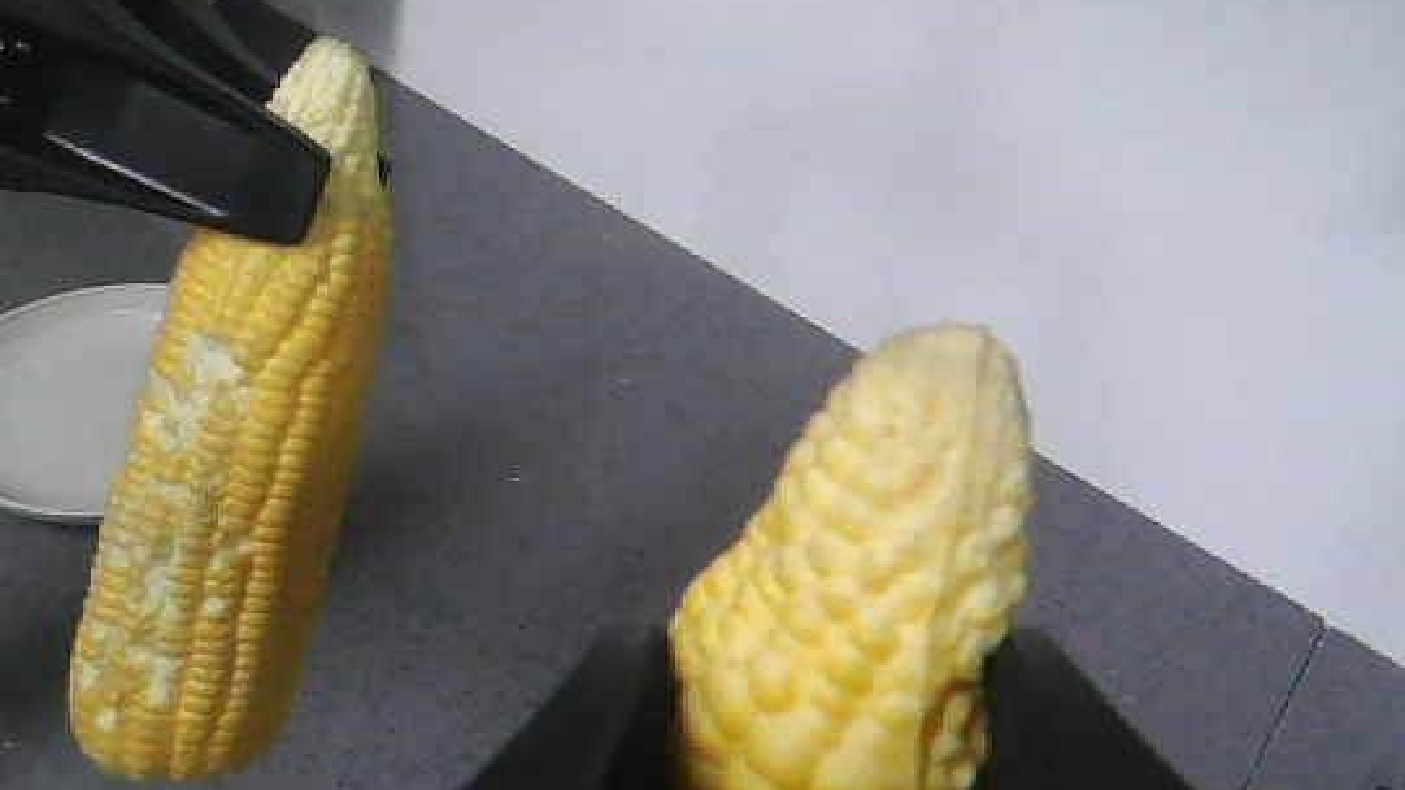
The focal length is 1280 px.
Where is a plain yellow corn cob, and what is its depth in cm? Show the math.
Location: (216, 539)
Opposite edges: (156, 774), (346, 44)
Size in pixels = sqrt((346 - 156)**2 + (774 - 44)**2) = 754 px
True size ~ 17.7 cm
Depth = focal length * true size / size in pixels = 1280 * 17.7 / 754 = 30.0 cm
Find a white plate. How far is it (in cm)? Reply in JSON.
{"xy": [71, 349], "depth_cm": 74.5}
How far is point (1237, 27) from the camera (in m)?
0.684
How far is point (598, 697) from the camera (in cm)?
9.9
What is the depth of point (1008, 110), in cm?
77.8
